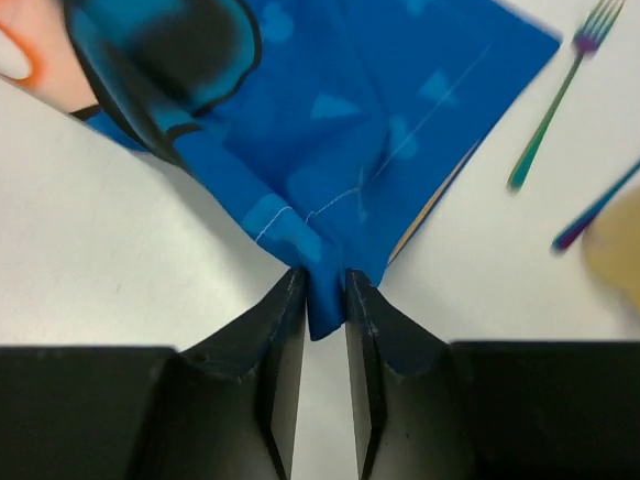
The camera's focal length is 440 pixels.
Question: Of left or right, which half of the picture lacks the fork at 593,33? Return JSON.
Answer: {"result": "left"}

Question: Would shifting the gripper slightly rightward, as seen by the camera, bring it nearer to the spoon at 563,240? Return JSON.
Answer: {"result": "yes"}

